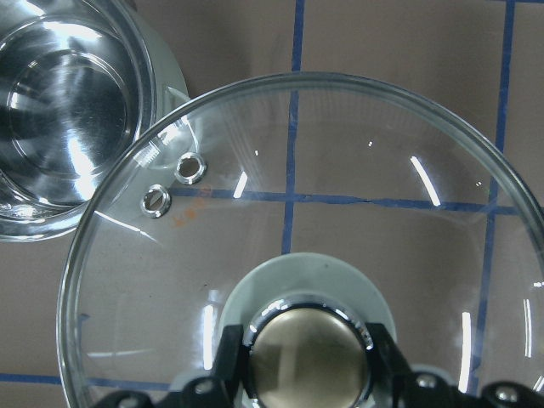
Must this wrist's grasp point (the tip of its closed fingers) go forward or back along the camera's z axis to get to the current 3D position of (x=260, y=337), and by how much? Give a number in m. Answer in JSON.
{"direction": "back", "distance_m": 0.027}

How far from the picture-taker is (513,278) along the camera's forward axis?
15.31 inches

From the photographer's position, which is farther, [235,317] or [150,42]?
[150,42]

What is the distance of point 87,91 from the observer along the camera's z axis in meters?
0.408

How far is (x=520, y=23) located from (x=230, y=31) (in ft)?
1.054

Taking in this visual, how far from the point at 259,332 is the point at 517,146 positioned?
0.428 meters

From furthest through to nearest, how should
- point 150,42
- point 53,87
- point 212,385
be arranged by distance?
point 53,87 → point 150,42 → point 212,385

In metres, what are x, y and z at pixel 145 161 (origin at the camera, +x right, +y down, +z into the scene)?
(-0.070, -0.023, 0.215)

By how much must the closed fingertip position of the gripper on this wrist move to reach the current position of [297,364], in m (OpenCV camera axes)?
(-0.004, -0.005, -0.030)

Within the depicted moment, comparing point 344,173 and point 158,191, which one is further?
point 344,173

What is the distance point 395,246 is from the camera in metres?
0.454

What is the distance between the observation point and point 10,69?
40.1 centimetres

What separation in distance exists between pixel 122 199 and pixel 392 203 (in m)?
0.319

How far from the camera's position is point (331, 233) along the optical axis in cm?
45.4

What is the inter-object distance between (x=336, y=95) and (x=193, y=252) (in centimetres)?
22.5

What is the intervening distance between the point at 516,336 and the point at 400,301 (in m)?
0.117

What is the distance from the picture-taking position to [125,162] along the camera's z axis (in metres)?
0.208

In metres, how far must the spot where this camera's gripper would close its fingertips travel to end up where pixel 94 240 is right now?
0.125

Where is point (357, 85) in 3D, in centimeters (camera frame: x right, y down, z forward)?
(4.3, -6.1, 20.3)

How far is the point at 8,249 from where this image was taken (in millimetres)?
463

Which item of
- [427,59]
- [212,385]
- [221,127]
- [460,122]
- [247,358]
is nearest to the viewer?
[212,385]

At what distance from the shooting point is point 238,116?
0.220m

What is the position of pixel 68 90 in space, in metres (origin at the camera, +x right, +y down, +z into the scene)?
(-0.212, -0.118, 0.408)

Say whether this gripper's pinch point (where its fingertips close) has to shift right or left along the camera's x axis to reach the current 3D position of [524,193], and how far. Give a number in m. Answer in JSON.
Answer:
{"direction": "right", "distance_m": 0.108}

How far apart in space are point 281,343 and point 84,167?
0.353 meters

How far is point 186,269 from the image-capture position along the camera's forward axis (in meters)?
0.368
